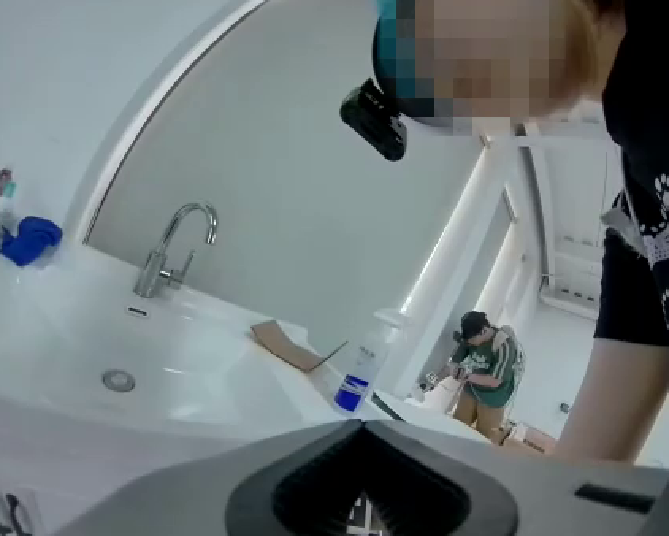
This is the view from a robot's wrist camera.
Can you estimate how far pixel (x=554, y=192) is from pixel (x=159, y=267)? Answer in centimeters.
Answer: 322.1
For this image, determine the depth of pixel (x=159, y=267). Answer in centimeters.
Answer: 51.4
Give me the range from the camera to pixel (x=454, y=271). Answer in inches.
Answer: 57.1
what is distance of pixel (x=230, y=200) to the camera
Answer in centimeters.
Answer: 81.9
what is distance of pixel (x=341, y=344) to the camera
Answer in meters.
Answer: 1.241
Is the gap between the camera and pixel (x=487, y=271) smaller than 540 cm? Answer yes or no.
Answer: Yes.
